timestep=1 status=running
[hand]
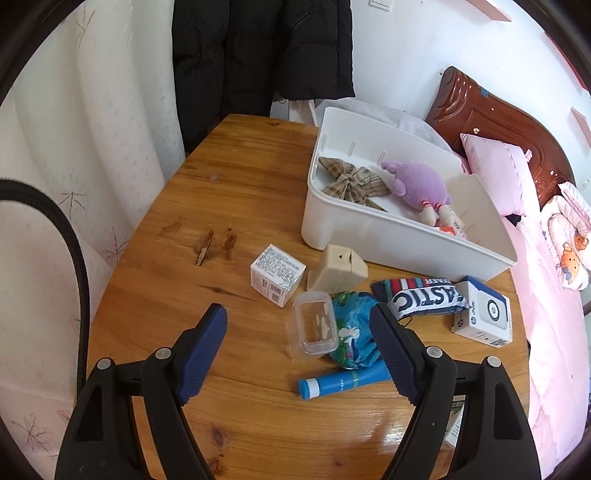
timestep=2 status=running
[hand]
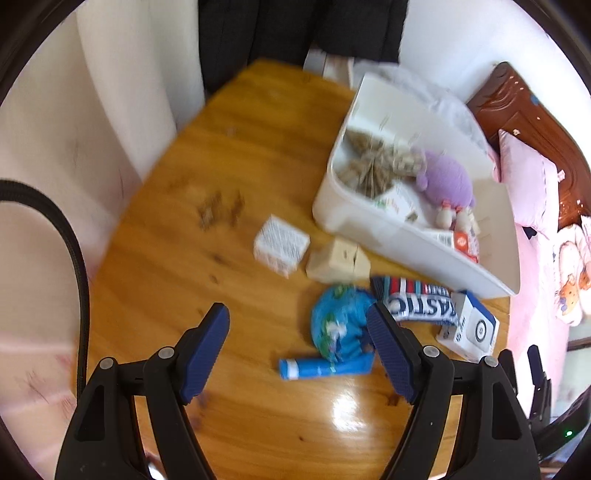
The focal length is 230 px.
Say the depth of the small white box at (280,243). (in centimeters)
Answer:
approx. 19.0 cm
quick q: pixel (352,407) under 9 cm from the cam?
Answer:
nope
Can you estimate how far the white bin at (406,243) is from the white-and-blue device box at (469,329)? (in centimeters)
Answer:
approx. 16.1 cm
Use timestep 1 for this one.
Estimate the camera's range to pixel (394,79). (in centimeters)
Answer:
approx. 68.5 cm
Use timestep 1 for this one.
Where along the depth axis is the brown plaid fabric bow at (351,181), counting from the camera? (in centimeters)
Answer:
approx. 29.4 cm
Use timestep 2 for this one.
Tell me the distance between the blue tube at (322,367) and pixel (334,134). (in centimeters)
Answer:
approx. 29.8 cm
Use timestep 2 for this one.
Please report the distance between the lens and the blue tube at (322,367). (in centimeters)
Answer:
approx. 18.7 cm
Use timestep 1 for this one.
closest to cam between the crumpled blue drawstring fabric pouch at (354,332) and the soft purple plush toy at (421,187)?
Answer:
the crumpled blue drawstring fabric pouch
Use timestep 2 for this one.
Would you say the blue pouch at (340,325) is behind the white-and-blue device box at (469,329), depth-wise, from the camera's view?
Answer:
nope
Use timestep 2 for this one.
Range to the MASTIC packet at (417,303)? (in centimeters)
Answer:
approx. 20.0 cm
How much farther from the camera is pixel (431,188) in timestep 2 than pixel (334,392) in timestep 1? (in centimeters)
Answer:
10.0 cm
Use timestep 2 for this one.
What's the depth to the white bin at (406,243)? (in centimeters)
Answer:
approx. 19.8 cm
